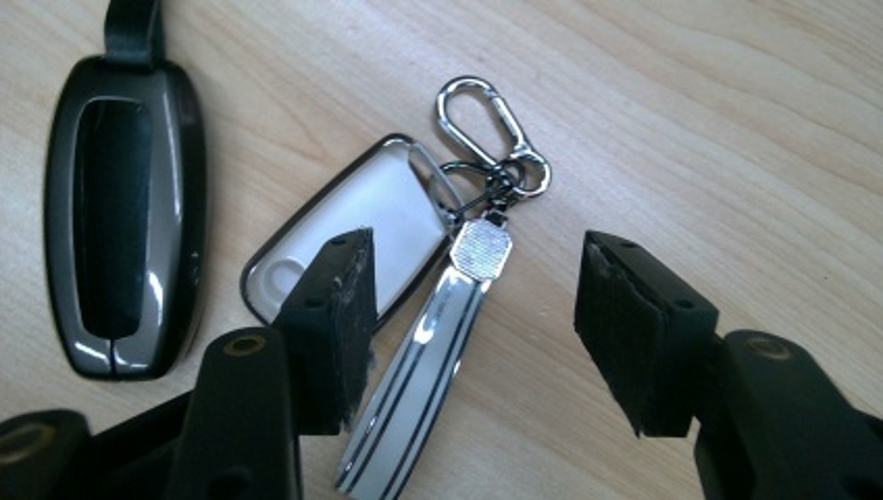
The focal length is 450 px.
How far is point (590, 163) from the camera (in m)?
0.15
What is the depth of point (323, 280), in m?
0.08
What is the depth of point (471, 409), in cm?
14.7
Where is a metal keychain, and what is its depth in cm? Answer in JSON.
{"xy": [394, 428], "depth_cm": 13.0}
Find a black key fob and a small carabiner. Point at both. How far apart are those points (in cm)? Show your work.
Black key fob: pixel (128, 196), depth: about 12.0 cm
Small carabiner: pixel (525, 157), depth: about 14.7 cm
Difference in the image plane: about 11.2 cm
Depth difference = 14.7 - 12.0 = 2.7 cm
Distance = sqrt(difference in the image plane^2 + depth difference^2) = sqrt(11.2^2 + 2.7^2) = 11.5 cm
